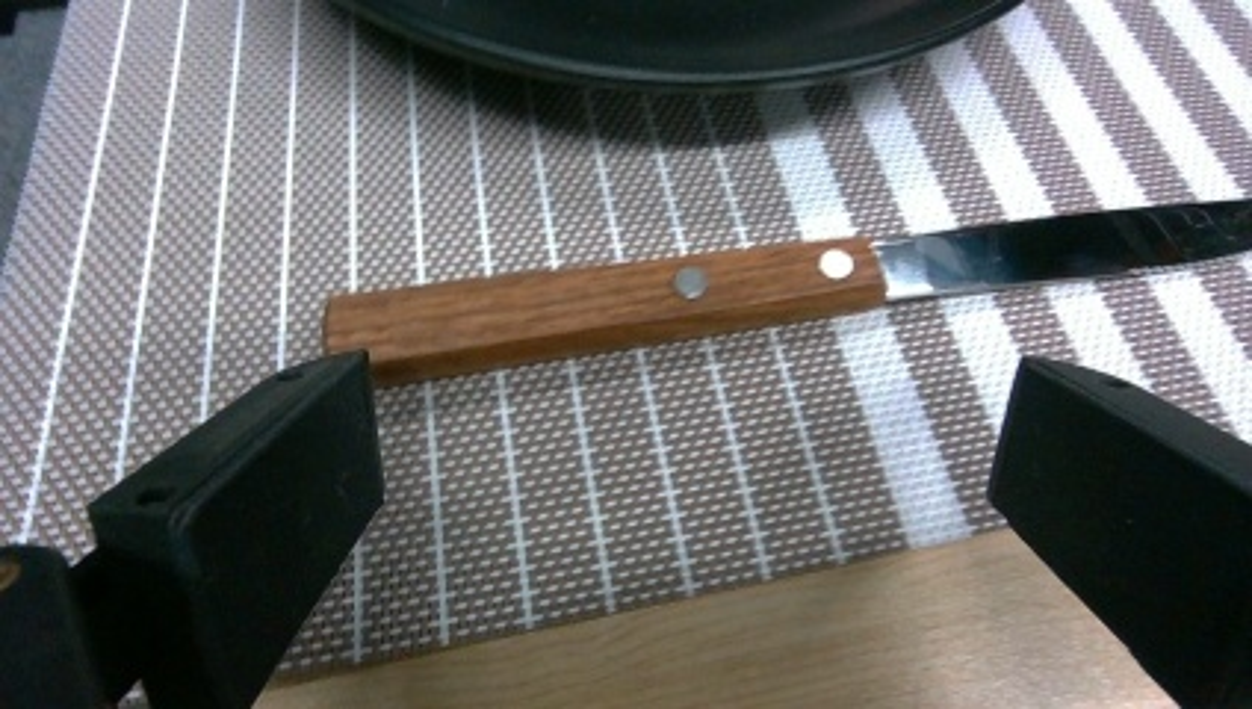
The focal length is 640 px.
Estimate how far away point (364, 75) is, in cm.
14.3
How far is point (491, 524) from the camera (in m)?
0.104
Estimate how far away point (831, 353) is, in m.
0.119
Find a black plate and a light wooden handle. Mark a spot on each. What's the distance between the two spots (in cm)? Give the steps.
Black plate: pixel (636, 42), depth: about 12.2 cm
Light wooden handle: pixel (435, 332), depth: about 10.5 cm
Offset in the image plane: about 6.5 cm
Depth offset = 12.2 - 10.5 = 1.7 cm
Total distance = sqrt(offset in the image plane^2 + depth offset^2) = sqrt(6.5^2 + 1.7^2) = 6.7 cm
